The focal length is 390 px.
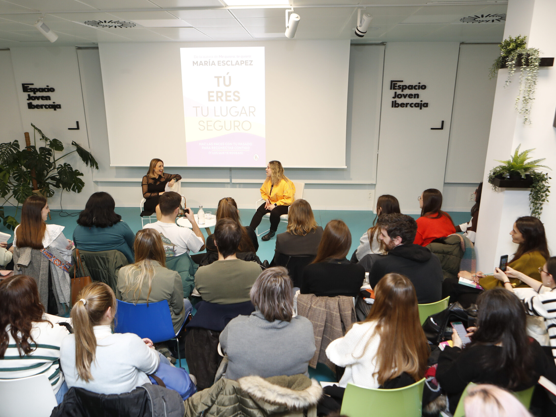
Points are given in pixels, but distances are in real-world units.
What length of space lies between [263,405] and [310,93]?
558 cm

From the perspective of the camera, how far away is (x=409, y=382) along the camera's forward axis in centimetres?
181

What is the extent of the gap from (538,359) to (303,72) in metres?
5.48

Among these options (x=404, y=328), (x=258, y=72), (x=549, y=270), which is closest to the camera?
(x=404, y=328)

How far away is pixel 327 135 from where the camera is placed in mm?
6588

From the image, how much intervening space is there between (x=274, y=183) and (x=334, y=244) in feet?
10.6

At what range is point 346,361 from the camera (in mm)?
1911

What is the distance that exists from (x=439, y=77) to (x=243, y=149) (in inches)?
136

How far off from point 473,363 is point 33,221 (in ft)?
10.3

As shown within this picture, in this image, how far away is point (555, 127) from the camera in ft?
11.5

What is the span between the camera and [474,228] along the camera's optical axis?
14.3ft

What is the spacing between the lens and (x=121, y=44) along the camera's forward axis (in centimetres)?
641

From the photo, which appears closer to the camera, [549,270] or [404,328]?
[404,328]

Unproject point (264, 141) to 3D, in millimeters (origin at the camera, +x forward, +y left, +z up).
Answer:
(6727, 227, 1161)

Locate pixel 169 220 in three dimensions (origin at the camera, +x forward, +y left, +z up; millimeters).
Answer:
(3450, 967, -111)

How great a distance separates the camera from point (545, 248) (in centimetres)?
290

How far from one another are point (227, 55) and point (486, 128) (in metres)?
4.50

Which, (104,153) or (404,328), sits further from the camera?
(104,153)

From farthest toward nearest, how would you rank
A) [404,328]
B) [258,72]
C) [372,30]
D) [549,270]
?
[258,72] → [372,30] → [549,270] → [404,328]

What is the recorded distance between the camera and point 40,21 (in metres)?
4.42

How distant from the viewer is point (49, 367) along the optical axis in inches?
75.0

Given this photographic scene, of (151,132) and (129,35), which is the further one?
(151,132)

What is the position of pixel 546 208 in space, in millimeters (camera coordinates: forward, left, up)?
(3657, -2476, 4)
